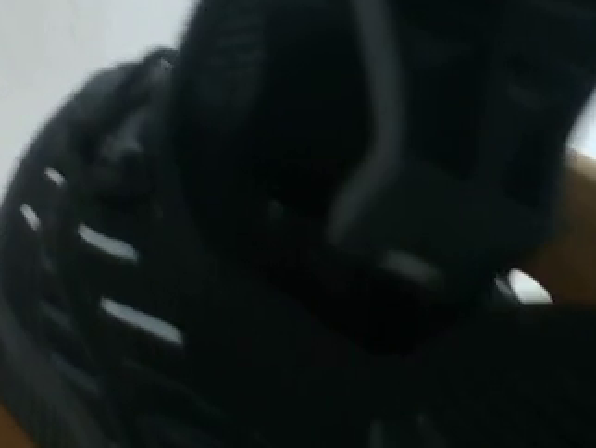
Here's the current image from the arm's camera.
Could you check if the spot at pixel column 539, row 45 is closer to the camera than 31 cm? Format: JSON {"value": true}
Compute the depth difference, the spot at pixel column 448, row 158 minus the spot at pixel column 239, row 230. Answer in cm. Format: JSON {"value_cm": -5.8}
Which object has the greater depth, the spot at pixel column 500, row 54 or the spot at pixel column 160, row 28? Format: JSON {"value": "spot at pixel column 160, row 28"}
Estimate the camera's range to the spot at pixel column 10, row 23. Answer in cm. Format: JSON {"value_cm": 64.0}
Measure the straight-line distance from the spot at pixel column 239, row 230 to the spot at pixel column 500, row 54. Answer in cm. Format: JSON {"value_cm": 6.5}
